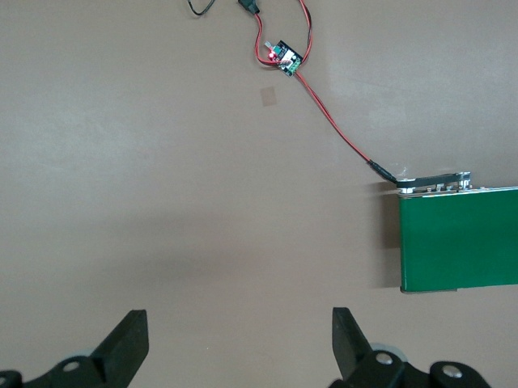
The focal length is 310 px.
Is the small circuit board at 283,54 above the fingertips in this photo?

Yes.

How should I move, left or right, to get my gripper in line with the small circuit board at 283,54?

With respect to the fingers, the small circuit board at 283,54 is located on the right.

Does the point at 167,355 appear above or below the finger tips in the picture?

In the picture, the point at 167,355 is below the finger tips.

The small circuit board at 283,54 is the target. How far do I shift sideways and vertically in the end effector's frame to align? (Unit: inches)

Aligning the claw with the small circuit board at 283,54 in the gripper frame takes 1.8 inches to the right and 10.3 inches up.

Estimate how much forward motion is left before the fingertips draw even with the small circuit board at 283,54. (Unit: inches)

Moving straight along its axis, the tool tip reaches the level of the small circuit board at 283,54 after 14.3 inches.

